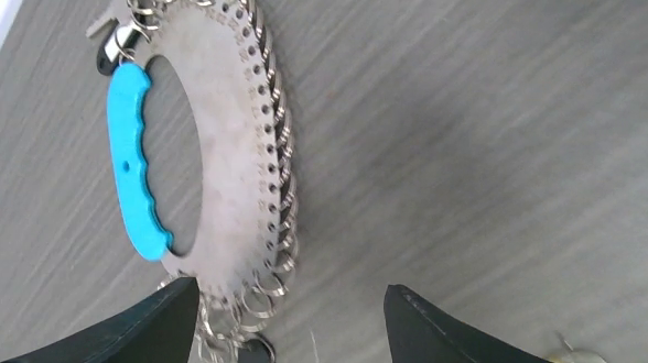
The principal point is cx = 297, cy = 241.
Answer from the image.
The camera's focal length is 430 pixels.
[request] To reach the black tag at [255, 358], what x, y, z offset in centimeters should be added to the fingertip position? Axes are the camera's: x right, y up, z backward.
[reply] (-2.0, -4.5, -8.4)
[request] Please report the offset of the blue curved plastic grip from the fingertips as a signed x, y, z triple in centimeters along the camera axes x right, y up, z backward.
[reply] (-9.5, 11.0, -10.2)
